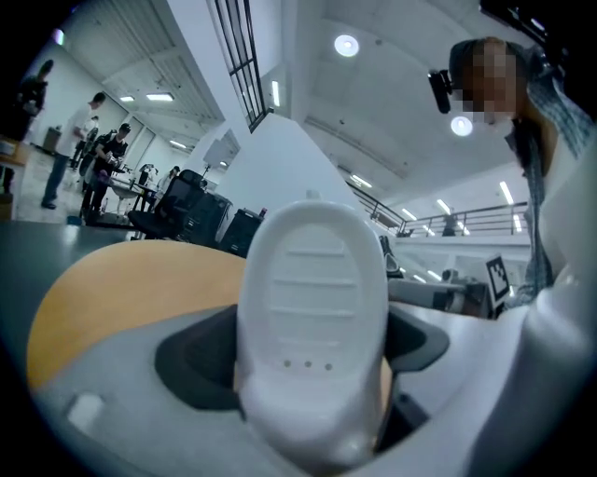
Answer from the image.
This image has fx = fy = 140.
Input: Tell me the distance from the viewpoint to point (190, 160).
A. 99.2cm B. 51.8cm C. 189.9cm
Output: C.
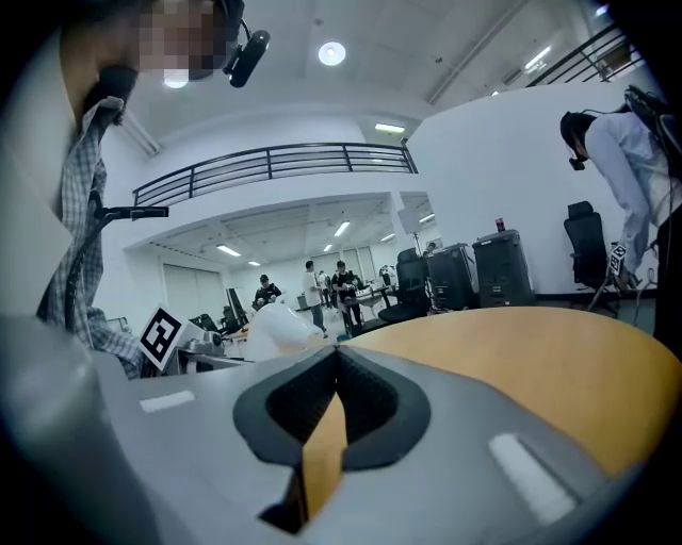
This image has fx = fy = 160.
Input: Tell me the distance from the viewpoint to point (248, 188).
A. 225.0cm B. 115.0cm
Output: A.
